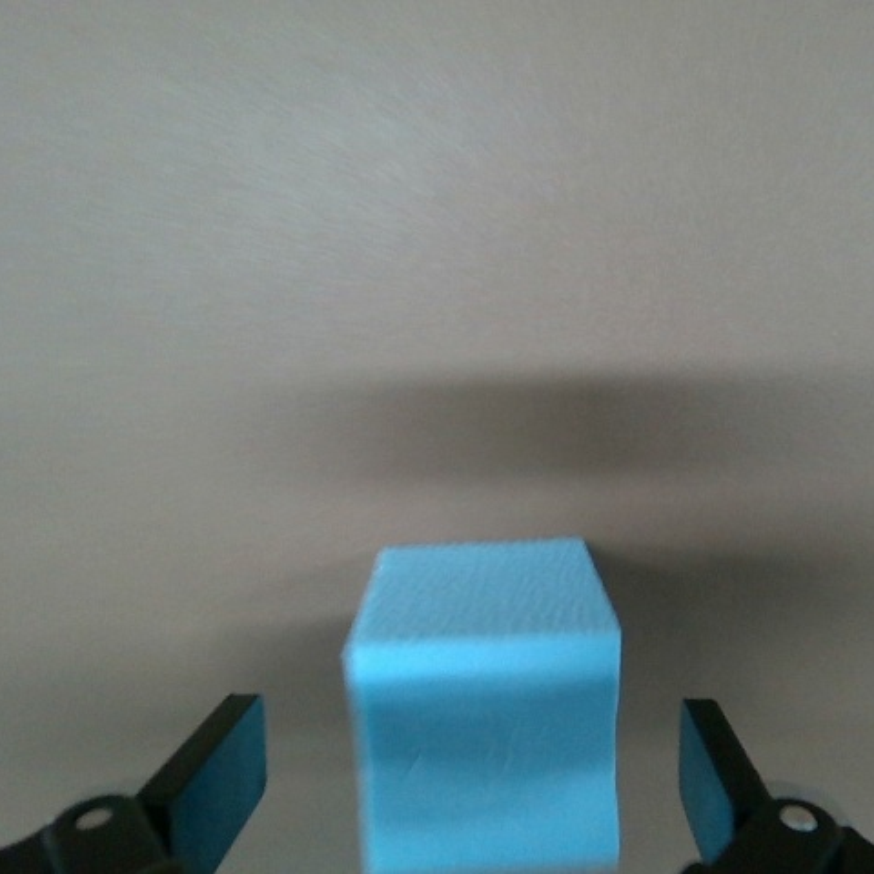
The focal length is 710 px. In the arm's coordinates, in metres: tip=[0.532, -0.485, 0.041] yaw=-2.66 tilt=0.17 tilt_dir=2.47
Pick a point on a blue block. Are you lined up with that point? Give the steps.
Blue block: pixel (483, 721)
Spot straight below the gripper: (474, 711)
Error right in the image ~ 0.002 m
Error up in the image ~ 0.012 m
Image right, in the arm's axes = (cos(yaw), sin(yaw)) = (cos(-2.66), sin(-2.66)) = (-0.886, -0.463)
Image up, in the arm's axes = (-sin(yaw), cos(yaw)) = (0.463, -0.886)
Move = error right * image right + error up * image up = 0.002 * (-0.886, -0.463) + 0.012 * (0.463, -0.886) = (0.004, -0.012) m
Goal = tip + move = (0.532, -0.485) + (0.004, -0.012) = (0.536, -0.497) m
Length of the move = sqrt(0.004**2 + (-0.012)**2) = 0.013 m
Lined up (within 0.02 m)? 0.013 < 0.02, so yes
